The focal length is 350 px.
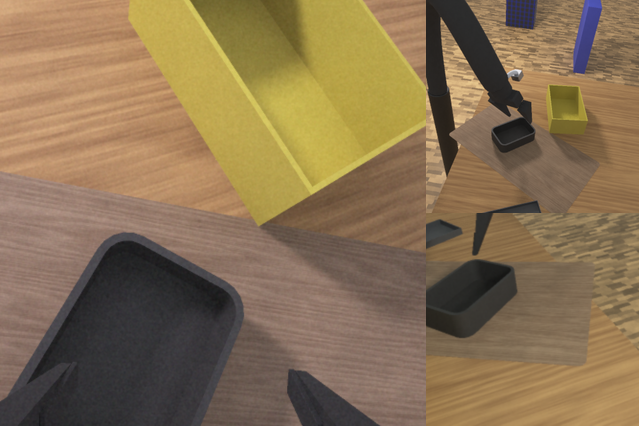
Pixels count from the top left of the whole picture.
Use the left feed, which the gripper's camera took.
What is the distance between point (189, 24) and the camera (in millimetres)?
235

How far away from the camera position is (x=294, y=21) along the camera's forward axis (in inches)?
13.02

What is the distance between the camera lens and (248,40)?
0.332 metres

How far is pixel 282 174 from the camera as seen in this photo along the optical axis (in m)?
0.227

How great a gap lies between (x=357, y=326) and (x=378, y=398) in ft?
0.177

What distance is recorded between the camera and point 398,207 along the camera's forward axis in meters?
0.332

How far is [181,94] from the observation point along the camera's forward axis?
288 mm

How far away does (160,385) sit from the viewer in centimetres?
22.7

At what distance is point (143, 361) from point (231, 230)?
0.114 meters

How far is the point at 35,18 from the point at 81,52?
46 millimetres

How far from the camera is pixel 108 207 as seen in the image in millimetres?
253

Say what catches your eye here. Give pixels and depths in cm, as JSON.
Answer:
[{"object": "bin", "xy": [294, 78], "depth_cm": 33.5}, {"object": "tray", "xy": [139, 347], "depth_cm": 23.0}]

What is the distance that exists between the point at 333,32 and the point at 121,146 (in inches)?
7.97

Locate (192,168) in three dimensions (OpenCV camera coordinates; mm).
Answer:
(-17, -36, 282)

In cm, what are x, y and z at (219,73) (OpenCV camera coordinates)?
(0.4, -9.2, 23.2)
